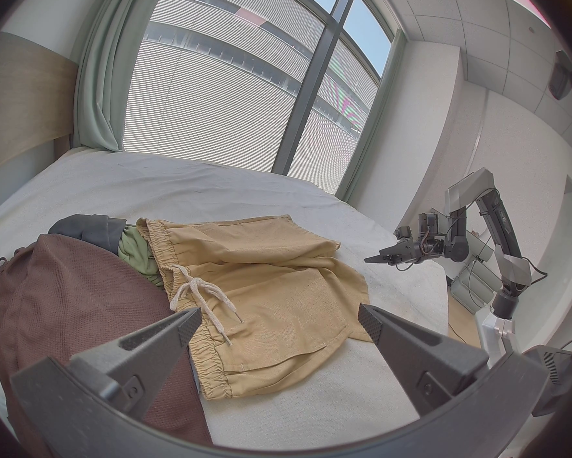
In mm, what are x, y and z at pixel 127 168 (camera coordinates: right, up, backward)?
(-632, 239, -483)

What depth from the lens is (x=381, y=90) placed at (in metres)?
1.519

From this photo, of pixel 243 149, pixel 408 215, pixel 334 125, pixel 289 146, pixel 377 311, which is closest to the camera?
pixel 377 311

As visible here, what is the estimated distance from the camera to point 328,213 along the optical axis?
89.2 centimetres

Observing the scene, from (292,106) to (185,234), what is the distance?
5.202ft

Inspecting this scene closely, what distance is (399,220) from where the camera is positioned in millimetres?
1801

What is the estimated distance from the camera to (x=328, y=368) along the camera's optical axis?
203mm

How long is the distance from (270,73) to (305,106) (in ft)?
1.341

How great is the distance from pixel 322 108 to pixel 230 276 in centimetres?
173.9

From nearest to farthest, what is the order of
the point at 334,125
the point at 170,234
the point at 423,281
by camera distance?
the point at 170,234 → the point at 423,281 → the point at 334,125

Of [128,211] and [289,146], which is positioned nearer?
[128,211]

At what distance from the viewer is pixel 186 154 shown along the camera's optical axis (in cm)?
100.7

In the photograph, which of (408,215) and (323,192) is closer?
(323,192)

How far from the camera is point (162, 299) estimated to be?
0.185 meters

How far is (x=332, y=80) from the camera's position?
126.5 centimetres

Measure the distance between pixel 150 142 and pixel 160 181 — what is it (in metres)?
0.637

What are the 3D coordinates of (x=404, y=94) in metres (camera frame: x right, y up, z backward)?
(1.475, 1.608, -1.435)

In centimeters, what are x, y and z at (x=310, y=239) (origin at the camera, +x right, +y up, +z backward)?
(7.6, -3.2, -52.5)

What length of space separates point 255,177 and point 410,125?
1923 millimetres

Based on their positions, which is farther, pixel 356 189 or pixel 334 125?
pixel 356 189

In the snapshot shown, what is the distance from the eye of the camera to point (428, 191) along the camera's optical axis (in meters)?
1.980

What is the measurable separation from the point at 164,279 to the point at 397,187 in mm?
2237

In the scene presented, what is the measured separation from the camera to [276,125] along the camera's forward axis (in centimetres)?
134.2
